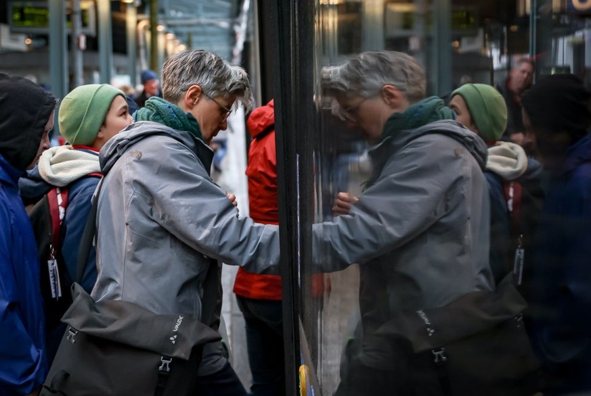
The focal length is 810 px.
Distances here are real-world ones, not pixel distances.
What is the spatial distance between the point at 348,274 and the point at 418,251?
42cm

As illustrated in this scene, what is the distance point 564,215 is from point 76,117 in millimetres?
2782

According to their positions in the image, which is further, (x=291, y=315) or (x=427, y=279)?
(x=291, y=315)

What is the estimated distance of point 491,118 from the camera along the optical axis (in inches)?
32.6

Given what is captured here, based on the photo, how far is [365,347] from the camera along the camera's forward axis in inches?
50.2

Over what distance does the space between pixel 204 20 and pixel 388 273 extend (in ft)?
120

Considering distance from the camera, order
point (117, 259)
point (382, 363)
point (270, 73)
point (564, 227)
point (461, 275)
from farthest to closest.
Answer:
1. point (270, 73)
2. point (117, 259)
3. point (382, 363)
4. point (461, 275)
5. point (564, 227)

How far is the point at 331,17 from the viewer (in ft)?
5.12

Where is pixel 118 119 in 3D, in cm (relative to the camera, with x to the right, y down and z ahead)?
(-73, -32, 333)

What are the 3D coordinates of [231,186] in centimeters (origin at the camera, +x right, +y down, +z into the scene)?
(-113, -21, 1439)

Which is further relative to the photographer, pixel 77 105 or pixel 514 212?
pixel 77 105

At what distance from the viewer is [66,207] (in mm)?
3018

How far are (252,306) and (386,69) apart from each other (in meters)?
2.65

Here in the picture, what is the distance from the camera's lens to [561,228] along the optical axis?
737 mm

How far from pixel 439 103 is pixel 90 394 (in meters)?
1.76

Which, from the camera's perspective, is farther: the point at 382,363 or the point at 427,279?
the point at 382,363

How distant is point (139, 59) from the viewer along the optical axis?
33.5m

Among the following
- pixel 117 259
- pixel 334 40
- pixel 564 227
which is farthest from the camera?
pixel 117 259

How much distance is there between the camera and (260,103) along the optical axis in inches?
225

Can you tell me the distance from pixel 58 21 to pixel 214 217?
9944mm

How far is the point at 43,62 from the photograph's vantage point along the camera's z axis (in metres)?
24.8

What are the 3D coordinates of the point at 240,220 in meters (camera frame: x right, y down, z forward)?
(-0.16, 0.07, 2.40)

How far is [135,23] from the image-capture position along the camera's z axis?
26.3 metres
